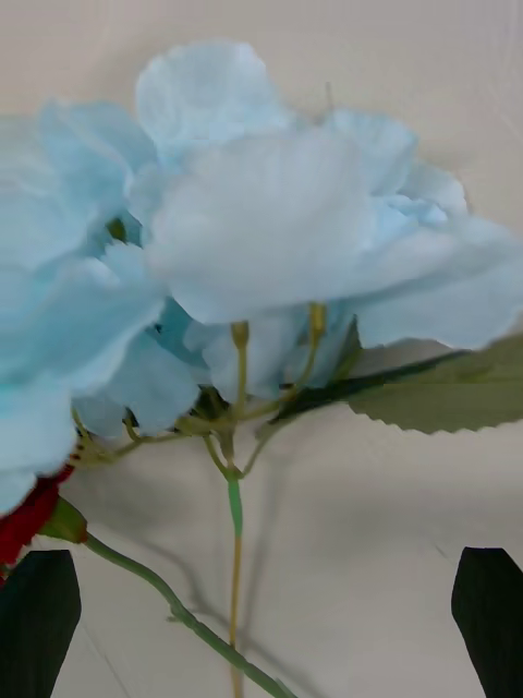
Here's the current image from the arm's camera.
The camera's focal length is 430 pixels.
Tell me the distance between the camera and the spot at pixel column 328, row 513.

166 millimetres, roughly.

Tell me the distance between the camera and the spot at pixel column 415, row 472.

152 millimetres, roughly.

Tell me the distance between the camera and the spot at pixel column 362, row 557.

168 millimetres, roughly.

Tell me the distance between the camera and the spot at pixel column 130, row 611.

215 millimetres, roughly.

